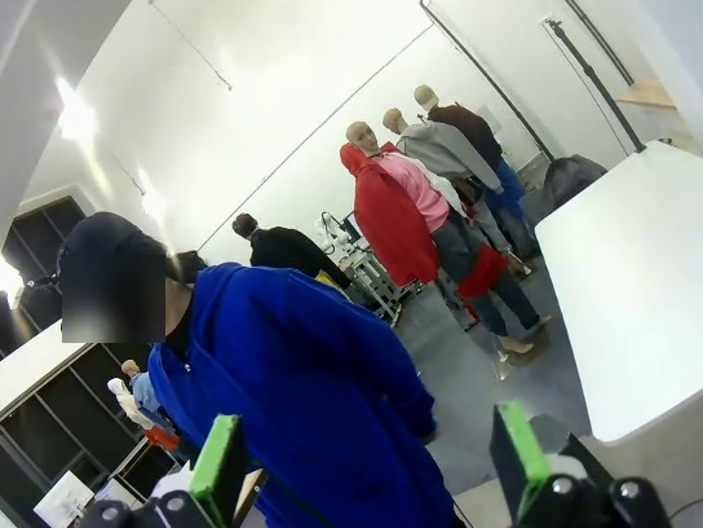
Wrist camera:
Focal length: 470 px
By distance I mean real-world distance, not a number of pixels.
est. distance the point at 499,372 to the point at 564,298: 1.61 m
3D dist the point at 238,344 to the point at 551,144: 3.33 m
camera proximity the point at 551,144 vs the point at 499,372: the point at 499,372
nearest to cam (the point at 154,43|the point at 564,298): the point at 564,298
more distant: the point at 323,329 or the point at 560,256: the point at 560,256
d(the point at 560,256, the point at 154,43): 4.85 m
the point at 238,344 depth: 0.72 m
